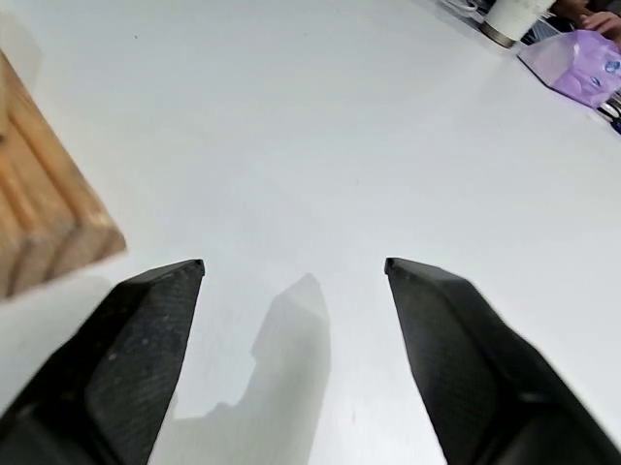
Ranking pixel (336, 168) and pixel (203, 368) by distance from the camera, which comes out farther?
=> Pixel (336, 168).
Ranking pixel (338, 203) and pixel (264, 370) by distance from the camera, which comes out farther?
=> Pixel (338, 203).
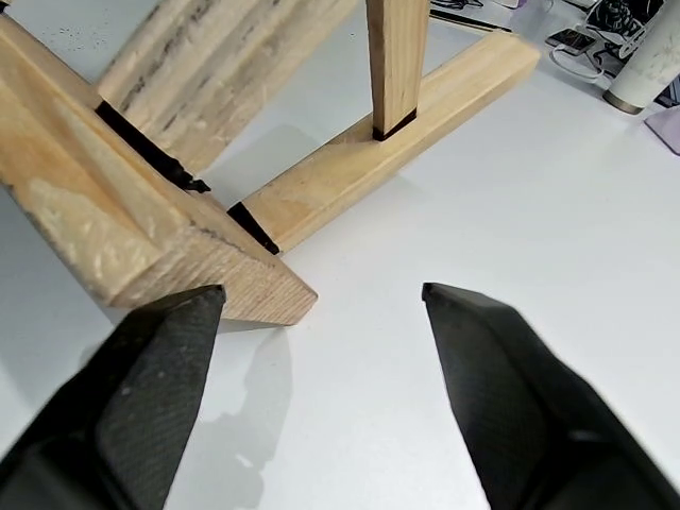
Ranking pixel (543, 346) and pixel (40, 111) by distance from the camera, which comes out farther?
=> Pixel (40, 111).
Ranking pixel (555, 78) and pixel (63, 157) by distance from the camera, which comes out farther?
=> Pixel (555, 78).
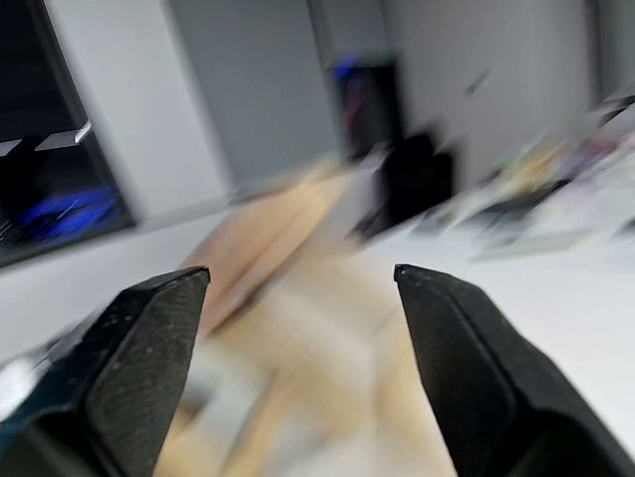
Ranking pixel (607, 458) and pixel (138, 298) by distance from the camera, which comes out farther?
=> Pixel (138, 298).
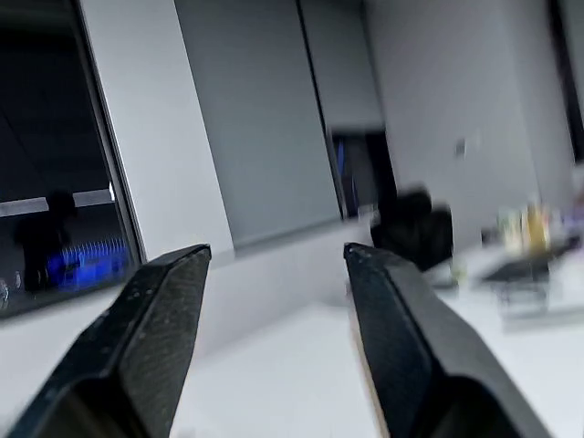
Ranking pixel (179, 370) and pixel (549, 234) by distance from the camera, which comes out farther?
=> Pixel (549, 234).
